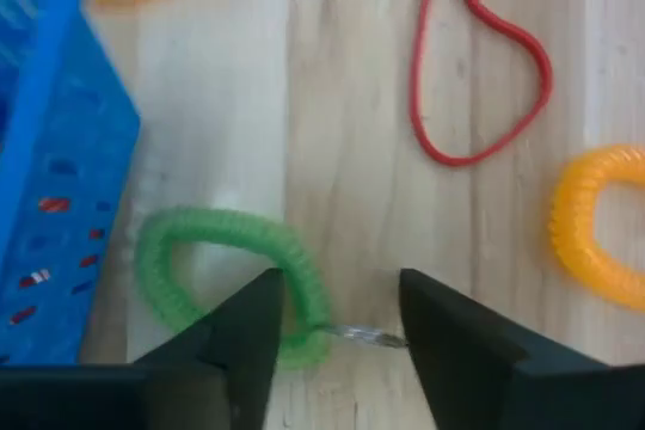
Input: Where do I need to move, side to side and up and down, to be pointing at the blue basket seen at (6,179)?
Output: left 55 mm / up 41 mm
